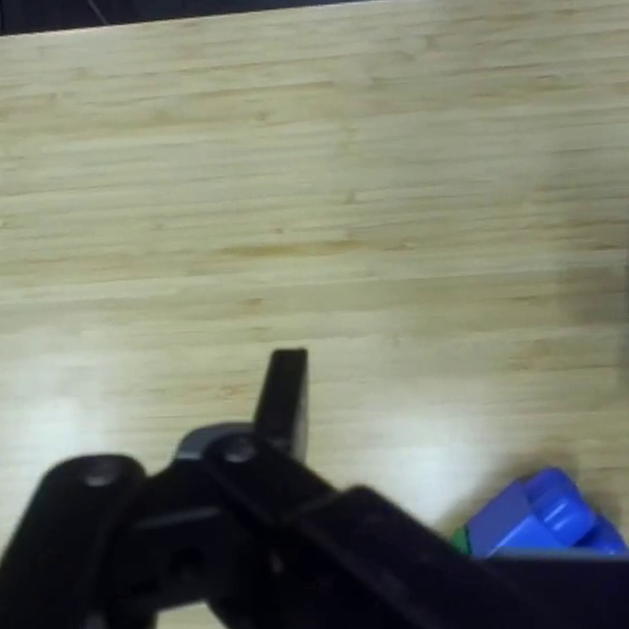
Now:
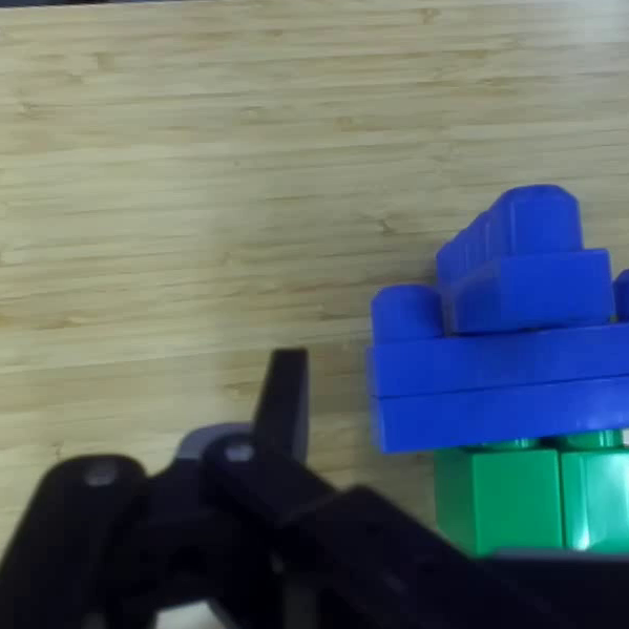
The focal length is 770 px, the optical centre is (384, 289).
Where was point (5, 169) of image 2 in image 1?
[358, 129]
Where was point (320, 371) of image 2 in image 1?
[591, 289]
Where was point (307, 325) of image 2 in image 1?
[582, 253]
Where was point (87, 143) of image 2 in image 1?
[417, 107]
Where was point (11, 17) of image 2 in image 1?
[362, 9]
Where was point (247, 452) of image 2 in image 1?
on the gripper
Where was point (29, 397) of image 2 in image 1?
[376, 300]
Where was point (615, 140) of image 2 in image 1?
out of view
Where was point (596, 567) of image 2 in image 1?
on the gripper
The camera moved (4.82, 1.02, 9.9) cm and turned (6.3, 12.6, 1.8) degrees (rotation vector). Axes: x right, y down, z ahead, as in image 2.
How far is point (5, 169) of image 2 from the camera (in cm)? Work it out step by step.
Same point in image 1: (358, 129)
Lens distortion: small
Without the rotation = (358, 129) rotated by (-6.3, -12.6, -1.8) degrees = (182, 216)
Parallax in x = 182 - 5 = 177 px
Pixels from centre = 182 - 384 = -202 px
Depth = (focal length · move right - pixels from centre · move ahead) / parallax = (770 · 4.82 - (-202) · 9.9) / 177 = (3711.4 - (-1999.8)) / 177 = 5711.2 / 177 = 32.3 cm
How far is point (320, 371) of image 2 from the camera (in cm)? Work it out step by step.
Same point in image 1: (591, 289)
Lens distortion: small
Without the rotation = (591, 289) rotated by (-6.3, -12.6, -1.8) degrees = (419, 369)
Parallax in x = 419 - 320 = 99 px
Pixels from centre = 419 - 384 = 35 px
Depth = (focal length · move right - pixels from centre · move ahead) / parallax = (770 · 4.82 - 35 · 9.9) / 99 = (3711.4 - 346.5) / 99 = 3364.9 / 99 = 34.0 cm
